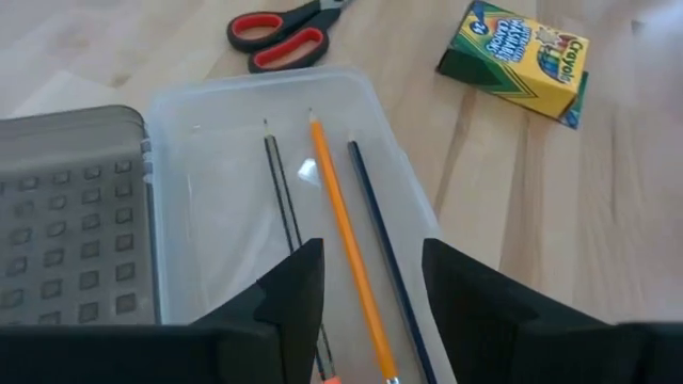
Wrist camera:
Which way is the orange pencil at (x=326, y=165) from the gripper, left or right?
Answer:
left
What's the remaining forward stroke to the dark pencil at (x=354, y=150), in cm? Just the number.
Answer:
13.0
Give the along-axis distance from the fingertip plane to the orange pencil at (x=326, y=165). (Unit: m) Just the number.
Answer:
0.113
